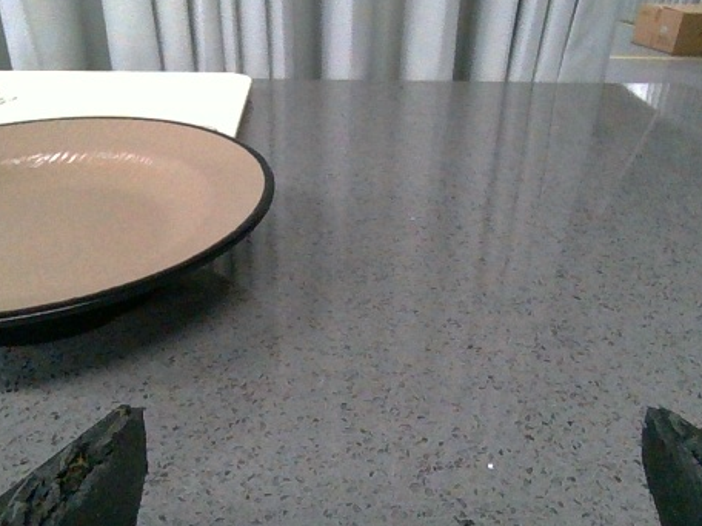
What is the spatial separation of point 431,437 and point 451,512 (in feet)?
0.106

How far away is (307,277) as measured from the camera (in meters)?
0.314

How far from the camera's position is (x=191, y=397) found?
22.8cm

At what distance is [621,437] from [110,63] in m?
0.704

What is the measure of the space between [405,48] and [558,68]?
181 mm

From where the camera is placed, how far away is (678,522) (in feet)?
0.297

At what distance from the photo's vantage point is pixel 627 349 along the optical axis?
267mm

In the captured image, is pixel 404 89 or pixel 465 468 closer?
pixel 465 468

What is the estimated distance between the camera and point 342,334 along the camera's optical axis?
27.0 cm

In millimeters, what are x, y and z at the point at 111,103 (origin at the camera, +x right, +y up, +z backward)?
(-227, 151, -579)

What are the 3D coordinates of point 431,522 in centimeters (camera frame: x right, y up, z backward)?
(2.4, -7.9, -18.3)

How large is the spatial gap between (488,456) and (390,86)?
0.553 metres

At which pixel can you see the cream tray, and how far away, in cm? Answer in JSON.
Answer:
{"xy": [68, 94], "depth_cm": 60.9}

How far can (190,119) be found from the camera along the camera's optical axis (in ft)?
1.758

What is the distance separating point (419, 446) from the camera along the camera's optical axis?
211mm

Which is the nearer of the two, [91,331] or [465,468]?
[465,468]

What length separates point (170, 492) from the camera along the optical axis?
18.8 cm

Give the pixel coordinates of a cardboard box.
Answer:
(685, 26)

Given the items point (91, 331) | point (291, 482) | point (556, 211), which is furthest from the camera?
point (556, 211)
